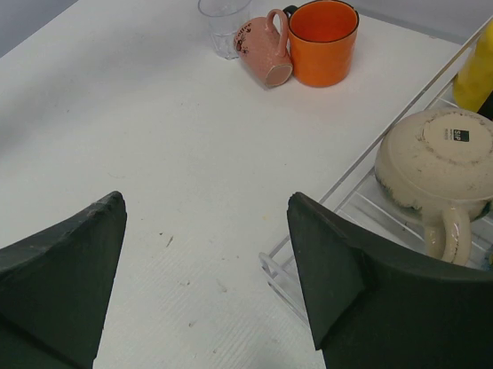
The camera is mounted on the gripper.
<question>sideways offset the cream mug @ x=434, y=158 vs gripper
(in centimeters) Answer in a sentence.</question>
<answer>The side-to-side move that centers the gripper on the cream mug @ x=434, y=158 is 17.5 centimeters right.</answer>
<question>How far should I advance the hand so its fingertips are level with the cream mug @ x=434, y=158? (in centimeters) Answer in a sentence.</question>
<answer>The forward distance from the fingertips along the gripper's axis to the cream mug @ x=434, y=158 is 8.7 centimeters.</answer>
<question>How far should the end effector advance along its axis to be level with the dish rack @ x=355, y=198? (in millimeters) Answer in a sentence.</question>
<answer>Moving straight along its axis, the tool tip reaches the level of the dish rack @ x=355, y=198 after 136 millimeters.</answer>
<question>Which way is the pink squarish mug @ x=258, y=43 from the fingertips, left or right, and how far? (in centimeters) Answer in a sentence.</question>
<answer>Relative to the jaws, the side-to-side position of the pink squarish mug @ x=258, y=43 is 6.9 centimeters right.</answer>
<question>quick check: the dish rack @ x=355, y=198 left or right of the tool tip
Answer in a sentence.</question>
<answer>With respect to the fingers, the dish rack @ x=355, y=198 is located on the right.</answer>
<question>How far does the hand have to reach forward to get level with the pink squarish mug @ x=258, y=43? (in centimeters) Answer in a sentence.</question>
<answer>In the pointing direction, the distance still to close between the jaws and the pink squarish mug @ x=258, y=43 is 35.4 centimeters.</answer>
